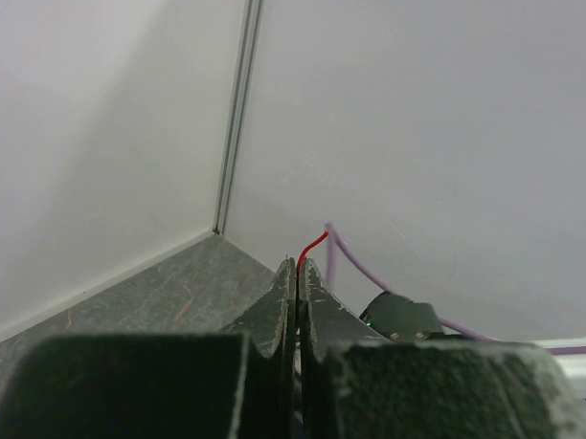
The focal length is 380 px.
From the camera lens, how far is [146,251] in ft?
3.058

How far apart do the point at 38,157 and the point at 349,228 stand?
0.616 meters

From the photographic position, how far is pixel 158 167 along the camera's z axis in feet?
2.741

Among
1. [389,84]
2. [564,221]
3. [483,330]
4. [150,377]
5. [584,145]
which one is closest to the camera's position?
[150,377]

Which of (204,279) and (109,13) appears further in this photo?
(204,279)

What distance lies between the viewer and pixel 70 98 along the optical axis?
2.012 feet

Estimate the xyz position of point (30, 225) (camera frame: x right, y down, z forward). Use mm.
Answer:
(-457, 10, 659)

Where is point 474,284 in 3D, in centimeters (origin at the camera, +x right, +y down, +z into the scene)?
(37.0, 13.3, 75.1)

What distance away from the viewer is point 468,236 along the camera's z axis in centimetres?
72.7

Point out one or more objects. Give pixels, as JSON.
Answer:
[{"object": "red cable", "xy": [310, 246]}]

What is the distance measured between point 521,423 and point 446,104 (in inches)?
28.80

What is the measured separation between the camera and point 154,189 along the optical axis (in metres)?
0.859

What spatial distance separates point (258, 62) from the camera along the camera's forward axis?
87.1cm

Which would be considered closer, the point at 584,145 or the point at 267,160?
the point at 584,145

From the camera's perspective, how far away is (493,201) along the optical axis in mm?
681

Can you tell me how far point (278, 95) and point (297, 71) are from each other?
0.075 m

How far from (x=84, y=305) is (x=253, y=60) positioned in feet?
2.147

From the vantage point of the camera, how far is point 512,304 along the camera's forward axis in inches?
28.37
